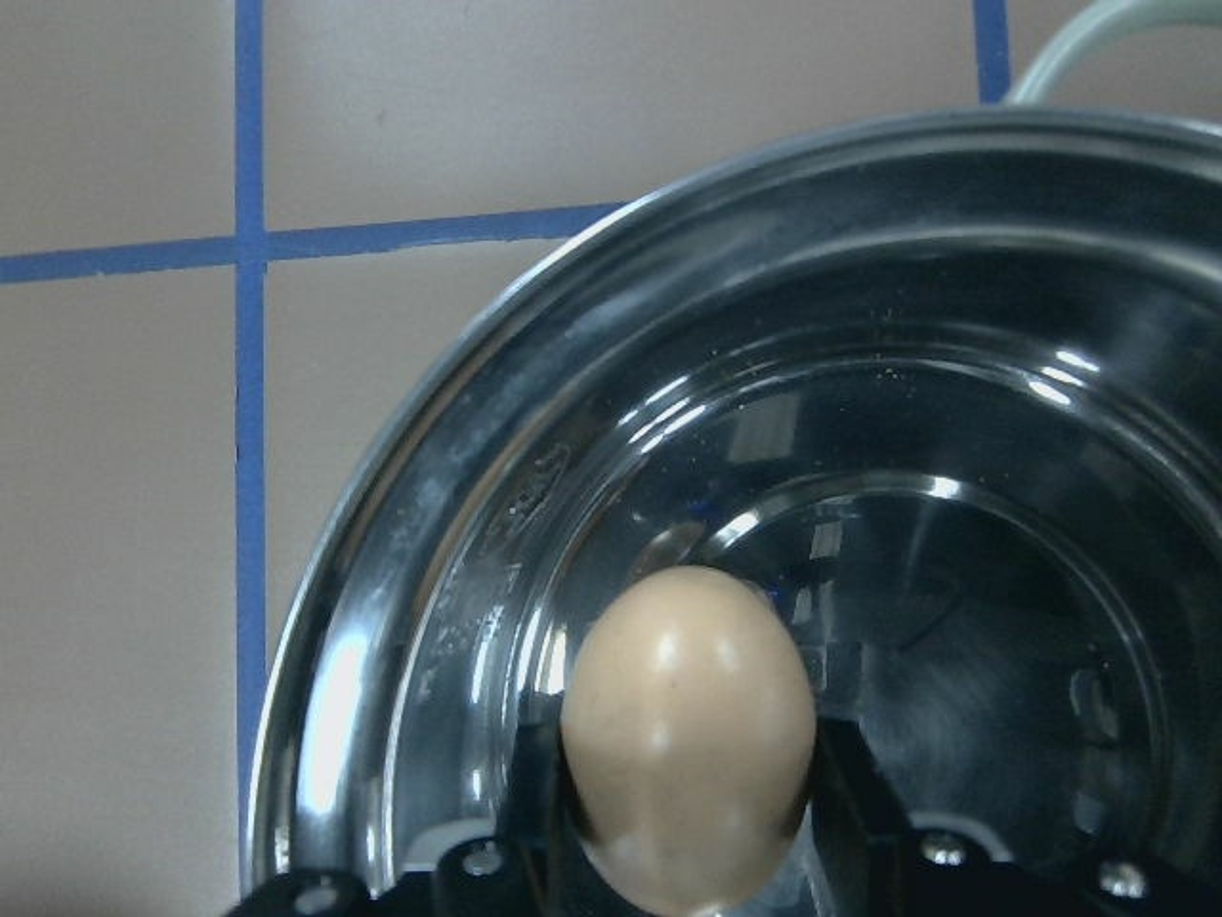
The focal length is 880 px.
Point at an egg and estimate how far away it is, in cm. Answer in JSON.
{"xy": [690, 702], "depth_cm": 14.4}
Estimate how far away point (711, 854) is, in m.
0.14
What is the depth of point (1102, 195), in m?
0.15
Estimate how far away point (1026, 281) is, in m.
0.17
